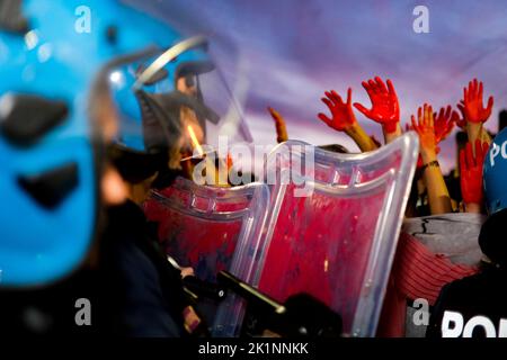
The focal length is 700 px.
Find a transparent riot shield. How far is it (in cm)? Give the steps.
Pixel: (337, 225)
Edges: (323, 302), (348, 155)
Apparent size = sqrt((348 - 323)**2 + (302 - 155)**2) = 149 px
True size ~ 52.0 cm
Distance = focal length * true size / apparent size = 700 * 52.0 / 149 = 244.3 cm
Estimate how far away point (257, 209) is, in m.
2.81
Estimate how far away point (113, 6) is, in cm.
213.0
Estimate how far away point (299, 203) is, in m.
2.63
